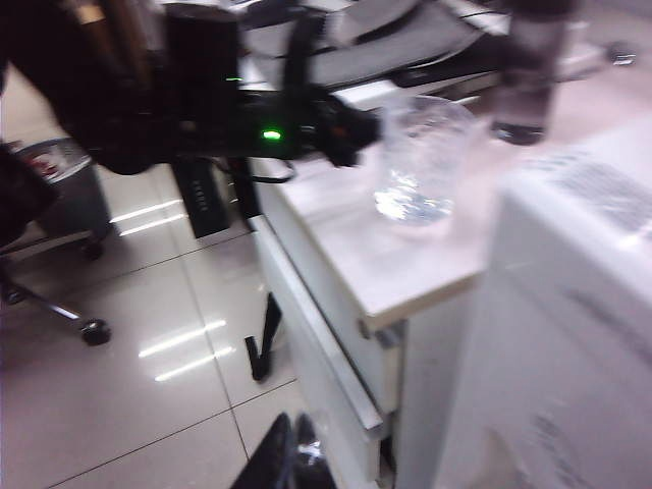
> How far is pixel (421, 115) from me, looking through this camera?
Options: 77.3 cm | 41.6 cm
41.6 cm
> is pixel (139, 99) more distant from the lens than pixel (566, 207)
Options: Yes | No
Yes
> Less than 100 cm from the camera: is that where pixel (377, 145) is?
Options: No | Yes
Yes
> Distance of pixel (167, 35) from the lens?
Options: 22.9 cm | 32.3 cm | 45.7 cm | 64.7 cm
32.3 cm
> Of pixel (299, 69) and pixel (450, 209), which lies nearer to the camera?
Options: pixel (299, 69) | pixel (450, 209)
pixel (299, 69)
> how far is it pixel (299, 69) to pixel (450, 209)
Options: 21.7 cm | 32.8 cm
21.7 cm
